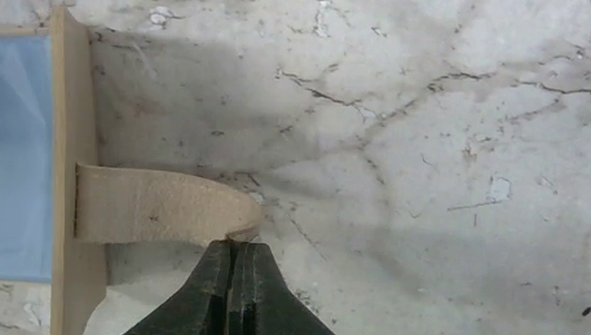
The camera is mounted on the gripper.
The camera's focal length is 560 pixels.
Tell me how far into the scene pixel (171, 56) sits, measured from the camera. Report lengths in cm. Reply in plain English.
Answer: The camera is 20.1 centimeters from pixel (171, 56).
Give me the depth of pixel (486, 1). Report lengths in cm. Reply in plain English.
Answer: 17.4 centimeters from the camera.
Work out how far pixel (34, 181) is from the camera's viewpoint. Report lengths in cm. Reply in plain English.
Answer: Looks like 20.6 centimeters.
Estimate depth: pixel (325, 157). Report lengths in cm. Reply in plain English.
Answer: Estimated at 19.4 centimeters.
